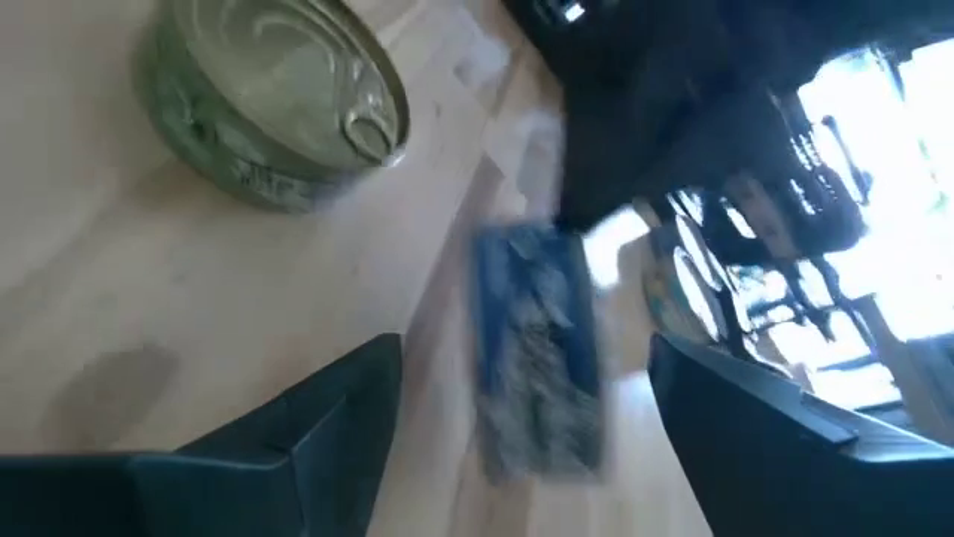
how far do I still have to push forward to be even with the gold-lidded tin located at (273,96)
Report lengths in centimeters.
5.8 centimeters.

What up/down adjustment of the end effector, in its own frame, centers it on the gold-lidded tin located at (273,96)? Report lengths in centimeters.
Up: 5.3 centimeters.

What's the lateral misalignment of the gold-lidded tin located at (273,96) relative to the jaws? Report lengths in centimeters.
Left: 7.4 centimeters.

